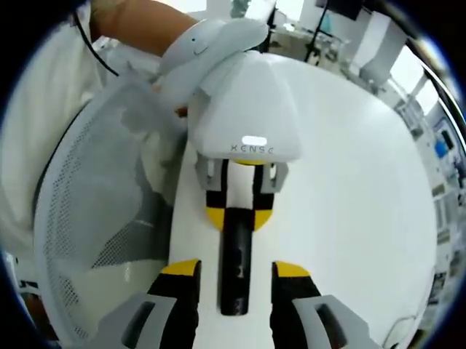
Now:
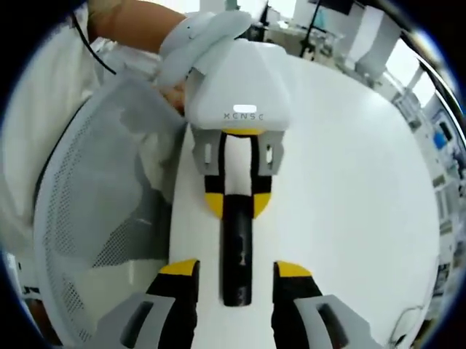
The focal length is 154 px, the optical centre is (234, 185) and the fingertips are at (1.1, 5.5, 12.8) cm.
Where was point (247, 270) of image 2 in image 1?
[245, 281]
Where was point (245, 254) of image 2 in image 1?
[243, 267]
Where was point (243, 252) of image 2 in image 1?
[241, 265]
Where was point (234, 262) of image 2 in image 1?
[232, 274]
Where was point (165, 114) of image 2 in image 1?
[167, 118]
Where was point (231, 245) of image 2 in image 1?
[230, 257]
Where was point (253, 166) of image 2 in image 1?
[255, 182]
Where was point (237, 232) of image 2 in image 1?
[236, 244]
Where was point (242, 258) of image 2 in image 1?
[240, 271]
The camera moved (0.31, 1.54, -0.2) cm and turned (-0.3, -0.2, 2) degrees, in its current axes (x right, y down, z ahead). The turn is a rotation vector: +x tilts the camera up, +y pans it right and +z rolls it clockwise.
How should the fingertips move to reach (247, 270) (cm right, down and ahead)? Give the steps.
Match in image 1: (245, 281)
Lens distortion: too large to triangulate
Estimated depth ~ 18.0 cm
Right of the camera ~ 1.7 cm
Down from the camera ~ 11.2 cm
Offset = (right, down, depth) - fingertips = (1.7, 11.2, 18.0) - (1.1, 5.5, 12.8) = (0.6, 5.7, 5.2) cm
Between the fingers? no
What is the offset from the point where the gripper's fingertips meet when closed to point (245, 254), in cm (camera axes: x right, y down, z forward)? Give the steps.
Match in image 1: (243, 267)
Lens distortion: too large to triangulate
Estimated depth ~ 18.5 cm
Right of the camera ~ 1.4 cm
Down from the camera ~ 9.0 cm
Offset = (right, down, depth) - fingertips = (1.4, 9.0, 18.5) - (1.1, 5.5, 12.8) = (0.3, 3.5, 5.7) cm
Between the fingers? no
